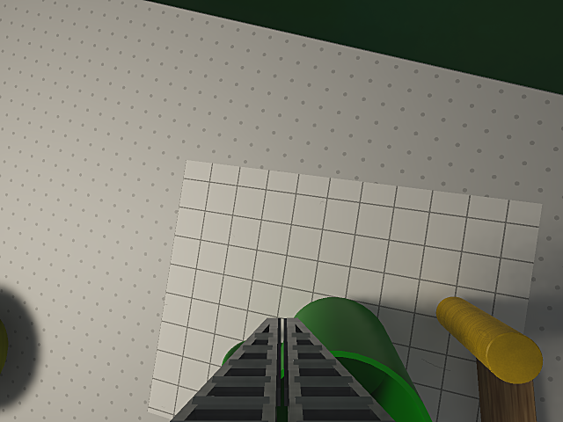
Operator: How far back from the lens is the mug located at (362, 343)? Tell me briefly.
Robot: Estimated at 151 millimetres.
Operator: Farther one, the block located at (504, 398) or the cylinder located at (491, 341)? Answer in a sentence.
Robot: The block is further.
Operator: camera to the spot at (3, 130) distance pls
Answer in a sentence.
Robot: It's about 306 millimetres away.
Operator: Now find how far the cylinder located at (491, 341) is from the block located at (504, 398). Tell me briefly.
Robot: Roughly 91 millimetres in a straight line.
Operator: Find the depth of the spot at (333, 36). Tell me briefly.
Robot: Roughly 1118 millimetres from the viewpoint.
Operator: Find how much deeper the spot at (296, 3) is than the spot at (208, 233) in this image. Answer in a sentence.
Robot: I'd say 893 millimetres.
